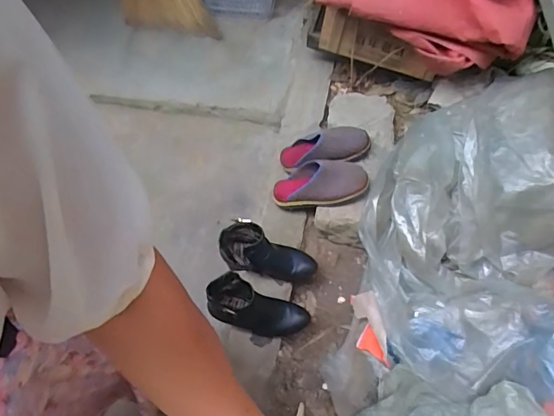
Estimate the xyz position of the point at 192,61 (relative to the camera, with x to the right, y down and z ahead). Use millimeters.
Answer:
(-308, -529, 1689)

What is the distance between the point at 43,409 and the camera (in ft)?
1.906

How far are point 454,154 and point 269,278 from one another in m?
0.568

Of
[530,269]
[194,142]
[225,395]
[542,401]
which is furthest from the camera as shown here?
[194,142]

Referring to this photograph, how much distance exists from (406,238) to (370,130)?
335 millimetres

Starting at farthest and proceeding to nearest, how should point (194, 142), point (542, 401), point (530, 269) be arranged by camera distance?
point (194, 142) → point (530, 269) → point (542, 401)

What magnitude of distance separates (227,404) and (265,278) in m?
0.768

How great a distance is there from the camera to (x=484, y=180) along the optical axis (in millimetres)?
1132

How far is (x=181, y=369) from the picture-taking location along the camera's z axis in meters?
0.360

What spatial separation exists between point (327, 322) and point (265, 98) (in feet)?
2.405

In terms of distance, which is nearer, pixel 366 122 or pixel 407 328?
pixel 407 328

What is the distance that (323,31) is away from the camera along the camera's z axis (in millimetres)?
1300

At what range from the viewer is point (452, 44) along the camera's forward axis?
3.827 ft

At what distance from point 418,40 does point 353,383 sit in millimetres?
846

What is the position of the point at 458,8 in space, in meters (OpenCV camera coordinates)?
(0.437, -0.479, 1.120)

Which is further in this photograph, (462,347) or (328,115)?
(328,115)

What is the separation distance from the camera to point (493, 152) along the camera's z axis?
113.2 centimetres

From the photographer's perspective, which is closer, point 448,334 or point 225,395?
point 225,395

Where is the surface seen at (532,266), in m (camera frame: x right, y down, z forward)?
(0.612, 0.140, 1.117)

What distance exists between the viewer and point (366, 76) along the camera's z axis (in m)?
1.420

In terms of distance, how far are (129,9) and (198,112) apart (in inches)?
21.61

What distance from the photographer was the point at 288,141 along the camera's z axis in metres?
1.392

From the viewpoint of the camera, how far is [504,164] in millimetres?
1090
